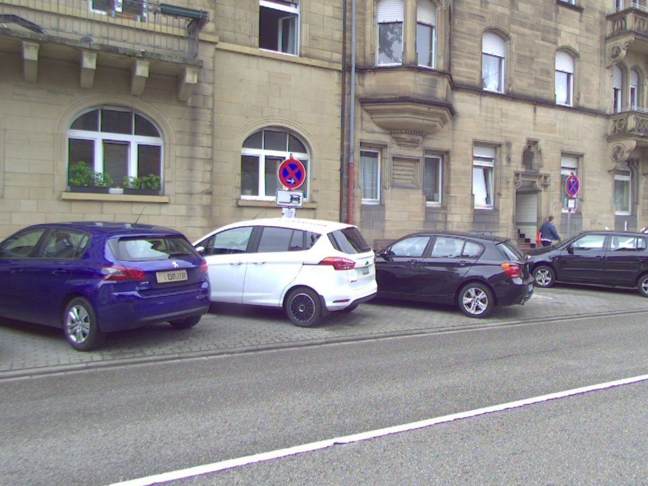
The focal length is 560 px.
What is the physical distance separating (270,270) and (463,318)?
10.9 ft

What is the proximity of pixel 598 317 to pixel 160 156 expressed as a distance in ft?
32.1

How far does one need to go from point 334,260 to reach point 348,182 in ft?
24.6

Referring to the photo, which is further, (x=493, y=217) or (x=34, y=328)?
(x=493, y=217)

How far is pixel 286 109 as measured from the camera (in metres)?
14.7

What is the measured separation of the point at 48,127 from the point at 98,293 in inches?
261

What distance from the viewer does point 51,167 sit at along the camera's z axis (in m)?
12.0

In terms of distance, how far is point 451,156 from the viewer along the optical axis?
17.3m

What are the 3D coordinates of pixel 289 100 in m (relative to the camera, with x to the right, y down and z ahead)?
(-0.89, -3.61, 14.71)

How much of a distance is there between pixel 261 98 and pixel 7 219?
629 centimetres

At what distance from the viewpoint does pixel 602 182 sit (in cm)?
2073

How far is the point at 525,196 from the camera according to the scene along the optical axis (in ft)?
65.3

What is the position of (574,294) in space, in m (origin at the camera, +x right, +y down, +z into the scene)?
(5.63, 1.11, 12.14)

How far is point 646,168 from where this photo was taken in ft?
71.8

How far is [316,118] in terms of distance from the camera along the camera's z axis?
49.5ft

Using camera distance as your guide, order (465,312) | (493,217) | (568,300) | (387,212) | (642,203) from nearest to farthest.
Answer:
(465,312) → (568,300) → (387,212) → (493,217) → (642,203)

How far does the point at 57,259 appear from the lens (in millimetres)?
7128

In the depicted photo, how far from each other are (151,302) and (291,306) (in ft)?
7.30

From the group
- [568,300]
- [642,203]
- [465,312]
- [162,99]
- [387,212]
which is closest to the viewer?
[465,312]

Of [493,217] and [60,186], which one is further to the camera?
[493,217]

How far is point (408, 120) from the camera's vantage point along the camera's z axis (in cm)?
1569

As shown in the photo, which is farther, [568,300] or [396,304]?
[568,300]

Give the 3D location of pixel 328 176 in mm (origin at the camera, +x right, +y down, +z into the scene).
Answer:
(149, -1773, 15323)
